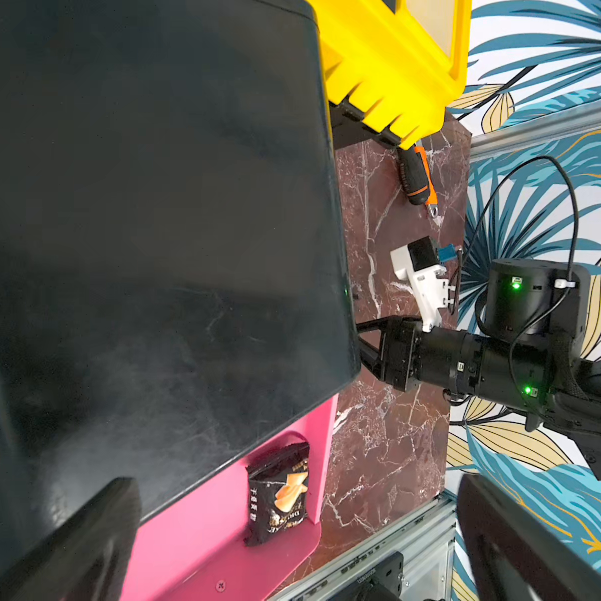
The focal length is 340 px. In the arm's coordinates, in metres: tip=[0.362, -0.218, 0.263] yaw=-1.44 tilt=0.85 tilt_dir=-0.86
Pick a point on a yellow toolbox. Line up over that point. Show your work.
Yellow toolbox: at (393, 53)
Where the gripper would land: (199, 426)
Error right in the image ≈ 0.152 m
Error up in the image ≈ 0.206 m
Image right, in the arm's axes = (cos(yaw), sin(yaw)) = (cos(-1.44), sin(-1.44)) = (0.130, -0.991)
Image up, in the arm's axes = (-sin(yaw), cos(yaw)) = (0.991, 0.130)
Move = error right × image right + error up × image up = 0.152 × (0.130, -0.991) + 0.206 × (0.991, 0.130) = (0.224, -0.124) m
New position = tip + move = (0.362, -0.218) + (0.224, -0.124) = (0.586, -0.342) m
Distance to move = √(0.224² + (-0.124)²) = 0.256 m
Already lined up (within 0.02 m)? 0.256 ≥ 0.02, so no
